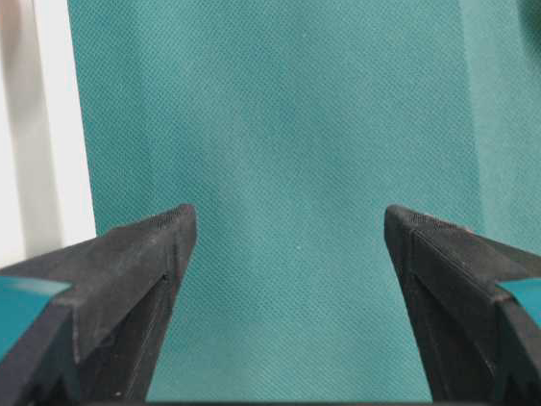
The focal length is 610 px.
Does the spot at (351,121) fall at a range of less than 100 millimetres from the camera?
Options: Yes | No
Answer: No
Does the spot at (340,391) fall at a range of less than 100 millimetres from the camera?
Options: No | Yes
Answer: No
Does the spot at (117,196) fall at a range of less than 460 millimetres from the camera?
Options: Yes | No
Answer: Yes
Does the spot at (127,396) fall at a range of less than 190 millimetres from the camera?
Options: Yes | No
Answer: Yes
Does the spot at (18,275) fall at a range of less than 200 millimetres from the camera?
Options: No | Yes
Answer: Yes
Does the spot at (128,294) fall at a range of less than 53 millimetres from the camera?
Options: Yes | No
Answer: No
